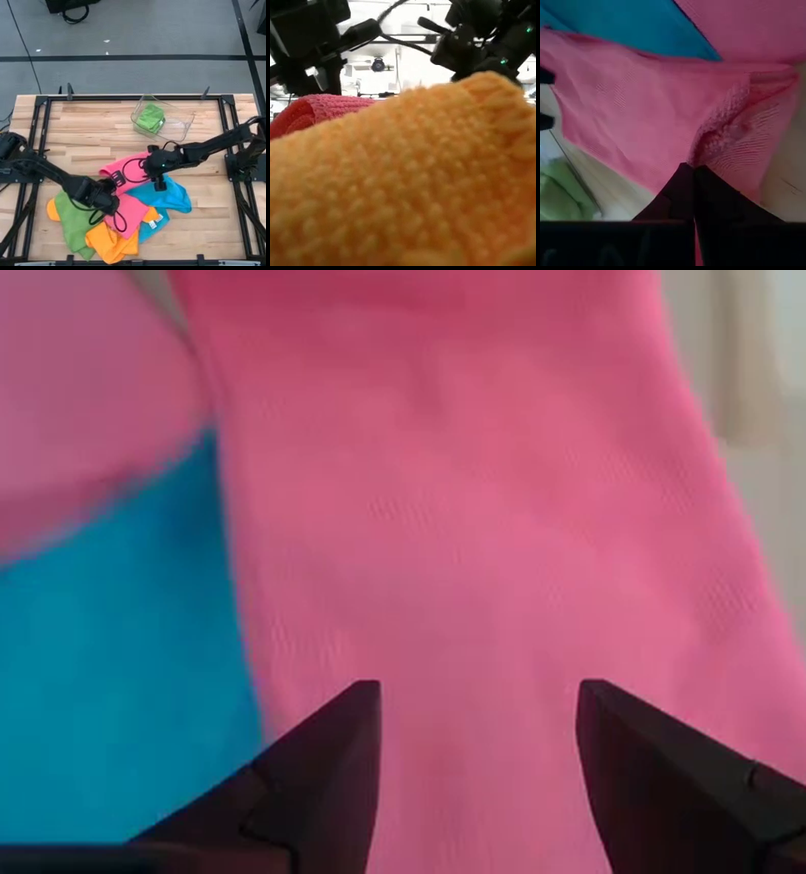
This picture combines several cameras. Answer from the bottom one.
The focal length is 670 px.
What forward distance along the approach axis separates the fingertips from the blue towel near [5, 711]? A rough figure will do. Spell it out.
Twenty-five millimetres
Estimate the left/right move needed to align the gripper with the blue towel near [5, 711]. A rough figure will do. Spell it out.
Ninety-nine millimetres to the left
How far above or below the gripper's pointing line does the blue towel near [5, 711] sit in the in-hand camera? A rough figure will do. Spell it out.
Sixteen millimetres down
